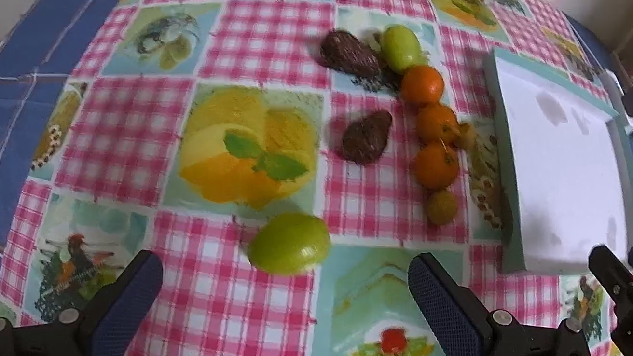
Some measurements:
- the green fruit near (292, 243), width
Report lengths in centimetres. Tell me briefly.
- 5 centimeters wide.
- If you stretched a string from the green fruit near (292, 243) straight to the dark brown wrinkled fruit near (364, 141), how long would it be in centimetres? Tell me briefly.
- approx 8 centimeters
